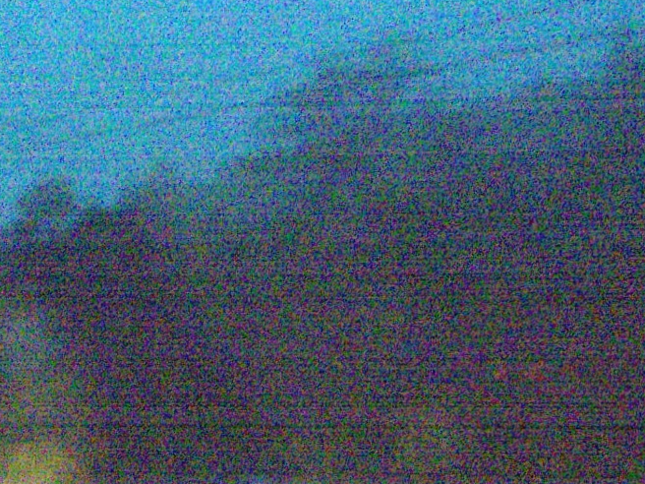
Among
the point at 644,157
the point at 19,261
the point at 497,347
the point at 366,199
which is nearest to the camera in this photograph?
the point at 644,157

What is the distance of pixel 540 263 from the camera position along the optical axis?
37.1 meters

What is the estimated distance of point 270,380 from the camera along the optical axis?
1358 inches

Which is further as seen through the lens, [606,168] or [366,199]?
[366,199]

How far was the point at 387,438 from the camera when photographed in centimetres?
3058

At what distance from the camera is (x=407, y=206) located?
2938 centimetres

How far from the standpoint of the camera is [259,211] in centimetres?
3262

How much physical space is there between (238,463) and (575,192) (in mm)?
13137

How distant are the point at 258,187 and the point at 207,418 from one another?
298 inches

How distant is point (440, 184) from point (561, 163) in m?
3.45

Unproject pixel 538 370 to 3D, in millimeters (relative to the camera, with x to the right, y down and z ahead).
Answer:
(7880, 4783, 39305)

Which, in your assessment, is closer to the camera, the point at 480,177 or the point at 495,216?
the point at 480,177

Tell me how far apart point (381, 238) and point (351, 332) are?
2952mm

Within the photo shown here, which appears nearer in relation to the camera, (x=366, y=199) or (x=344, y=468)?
(x=344, y=468)

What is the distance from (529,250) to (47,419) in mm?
28369

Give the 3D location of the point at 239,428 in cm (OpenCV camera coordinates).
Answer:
(-276, 610, 3327)

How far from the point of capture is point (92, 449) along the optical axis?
53.3m

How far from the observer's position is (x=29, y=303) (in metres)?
54.1

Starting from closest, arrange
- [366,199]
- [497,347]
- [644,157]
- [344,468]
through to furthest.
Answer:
[644,157], [344,468], [366,199], [497,347]

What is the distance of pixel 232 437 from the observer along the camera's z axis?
33175 millimetres

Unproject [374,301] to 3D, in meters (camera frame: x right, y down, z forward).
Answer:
(1.50, 1.78, 31.22)

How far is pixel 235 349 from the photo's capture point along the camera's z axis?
32.2m

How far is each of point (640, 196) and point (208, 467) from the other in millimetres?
16317
